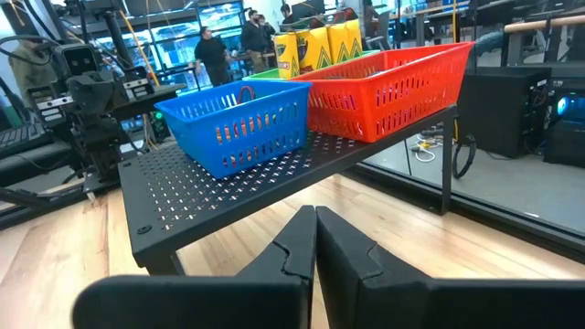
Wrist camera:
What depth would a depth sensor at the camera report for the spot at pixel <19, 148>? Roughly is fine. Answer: approx. 92 cm
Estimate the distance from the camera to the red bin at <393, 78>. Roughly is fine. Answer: approx. 23 cm
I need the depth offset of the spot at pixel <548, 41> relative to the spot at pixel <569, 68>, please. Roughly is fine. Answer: approx. 54 cm
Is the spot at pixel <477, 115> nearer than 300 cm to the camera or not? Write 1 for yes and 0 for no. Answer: 1
